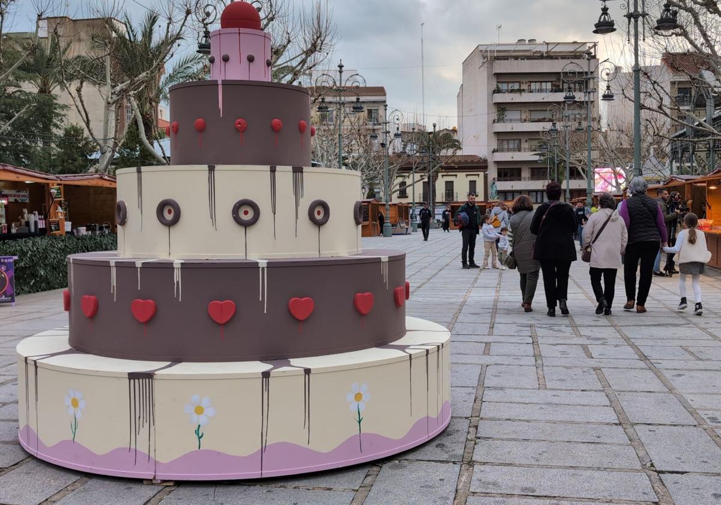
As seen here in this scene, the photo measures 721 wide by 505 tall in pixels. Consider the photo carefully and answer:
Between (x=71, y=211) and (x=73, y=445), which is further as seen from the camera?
(x=71, y=211)

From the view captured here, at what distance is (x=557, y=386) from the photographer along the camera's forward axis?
5.96 m

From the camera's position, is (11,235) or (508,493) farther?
(11,235)

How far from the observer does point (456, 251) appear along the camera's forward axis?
26.2 m

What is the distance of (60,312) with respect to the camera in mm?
11391

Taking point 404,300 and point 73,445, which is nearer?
point 73,445

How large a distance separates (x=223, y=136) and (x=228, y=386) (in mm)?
1727

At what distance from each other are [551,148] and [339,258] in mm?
61675

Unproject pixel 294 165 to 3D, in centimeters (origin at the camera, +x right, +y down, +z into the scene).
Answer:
(-46, -61, 497)

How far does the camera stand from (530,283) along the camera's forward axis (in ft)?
34.2

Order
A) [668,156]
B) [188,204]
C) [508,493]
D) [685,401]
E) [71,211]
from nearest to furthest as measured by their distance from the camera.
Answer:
[508,493]
[188,204]
[685,401]
[71,211]
[668,156]

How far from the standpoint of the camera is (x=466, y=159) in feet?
261

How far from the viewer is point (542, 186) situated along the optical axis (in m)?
79.1

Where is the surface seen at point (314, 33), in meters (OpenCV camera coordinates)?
(-1.60, -7.60, 24.64)

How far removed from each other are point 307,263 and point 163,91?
24520mm

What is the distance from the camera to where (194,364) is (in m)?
4.05

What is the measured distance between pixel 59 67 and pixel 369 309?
21.9 meters

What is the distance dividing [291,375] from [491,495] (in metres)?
1.24

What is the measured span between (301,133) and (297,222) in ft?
2.65

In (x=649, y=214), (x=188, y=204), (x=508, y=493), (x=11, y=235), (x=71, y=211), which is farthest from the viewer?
(x=71, y=211)

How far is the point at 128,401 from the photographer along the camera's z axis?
3.91 m

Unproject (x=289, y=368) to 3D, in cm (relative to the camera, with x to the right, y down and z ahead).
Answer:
(-40, 65, 397)

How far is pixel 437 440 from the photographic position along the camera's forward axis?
4629 mm
